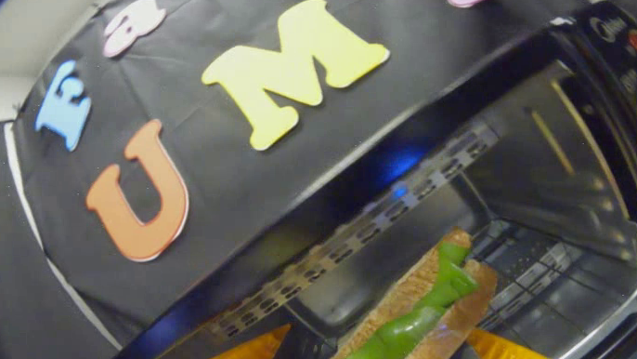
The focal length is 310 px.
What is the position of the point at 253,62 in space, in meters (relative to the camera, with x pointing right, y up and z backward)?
(-0.150, 0.293, -0.610)

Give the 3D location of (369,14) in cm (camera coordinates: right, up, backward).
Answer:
(9.4, 41.1, -55.6)

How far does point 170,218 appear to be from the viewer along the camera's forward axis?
0.59 m

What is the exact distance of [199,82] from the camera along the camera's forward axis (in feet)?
2.06

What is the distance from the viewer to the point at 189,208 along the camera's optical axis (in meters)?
0.58

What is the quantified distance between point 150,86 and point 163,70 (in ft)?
0.18

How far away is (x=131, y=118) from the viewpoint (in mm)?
630

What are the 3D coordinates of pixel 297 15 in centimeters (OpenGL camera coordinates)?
(-6.1, 42.9, -59.6)

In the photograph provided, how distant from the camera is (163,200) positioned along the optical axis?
0.60m

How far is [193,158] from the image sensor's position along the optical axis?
59.4 cm

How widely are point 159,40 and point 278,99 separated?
438 mm

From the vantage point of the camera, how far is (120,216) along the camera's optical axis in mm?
604

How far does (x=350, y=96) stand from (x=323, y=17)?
0.25 m

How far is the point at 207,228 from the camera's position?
56.2 centimetres

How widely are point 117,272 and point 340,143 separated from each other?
0.63 meters

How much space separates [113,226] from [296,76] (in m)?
0.57

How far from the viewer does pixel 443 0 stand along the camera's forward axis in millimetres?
526

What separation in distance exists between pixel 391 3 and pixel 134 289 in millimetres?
941
